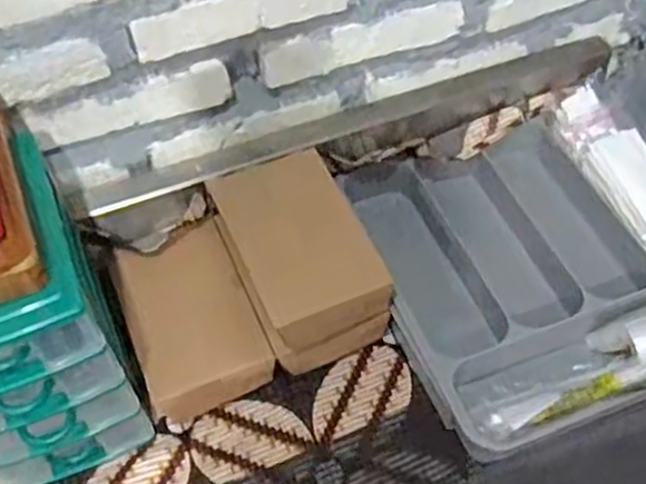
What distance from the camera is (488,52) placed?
826mm

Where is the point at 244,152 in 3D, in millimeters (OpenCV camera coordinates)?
(-76, -86, 786)

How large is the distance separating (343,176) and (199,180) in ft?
0.47

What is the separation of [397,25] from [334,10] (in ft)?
0.23

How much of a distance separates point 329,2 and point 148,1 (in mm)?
156

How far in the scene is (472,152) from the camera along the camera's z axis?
807 mm

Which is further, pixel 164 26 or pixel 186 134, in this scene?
pixel 186 134

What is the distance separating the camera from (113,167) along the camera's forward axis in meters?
0.76

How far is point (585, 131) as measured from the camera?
78.4cm

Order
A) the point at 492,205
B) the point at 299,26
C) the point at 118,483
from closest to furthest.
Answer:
the point at 118,483 → the point at 299,26 → the point at 492,205

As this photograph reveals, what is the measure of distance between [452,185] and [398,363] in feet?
0.73

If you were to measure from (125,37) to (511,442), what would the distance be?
1.471 feet

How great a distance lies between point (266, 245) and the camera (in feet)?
2.27

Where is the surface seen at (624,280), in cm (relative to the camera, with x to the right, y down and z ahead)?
(29.6, 3.8, 75.1)

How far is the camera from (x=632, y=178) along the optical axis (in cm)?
75.1

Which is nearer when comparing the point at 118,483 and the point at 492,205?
the point at 118,483

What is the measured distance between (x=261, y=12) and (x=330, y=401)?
343mm

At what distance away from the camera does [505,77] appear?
0.85 metres

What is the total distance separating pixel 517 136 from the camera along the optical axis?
33.14 inches

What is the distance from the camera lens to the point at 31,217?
0.56 meters

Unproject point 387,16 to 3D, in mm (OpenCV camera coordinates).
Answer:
(60, -207, 744)

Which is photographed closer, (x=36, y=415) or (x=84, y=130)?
(x=36, y=415)

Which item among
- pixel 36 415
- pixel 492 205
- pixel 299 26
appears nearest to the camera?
pixel 36 415
